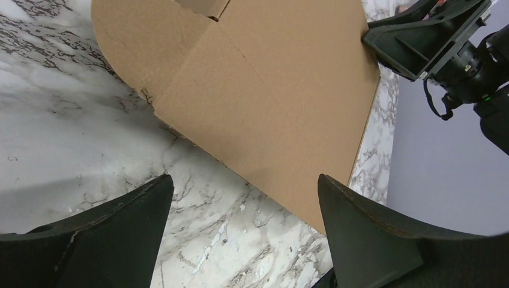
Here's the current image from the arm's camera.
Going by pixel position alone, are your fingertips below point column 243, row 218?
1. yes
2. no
2
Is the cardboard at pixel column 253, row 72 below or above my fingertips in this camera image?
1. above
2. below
1
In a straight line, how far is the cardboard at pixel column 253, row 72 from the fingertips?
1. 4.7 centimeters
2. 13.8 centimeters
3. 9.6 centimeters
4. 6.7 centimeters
4
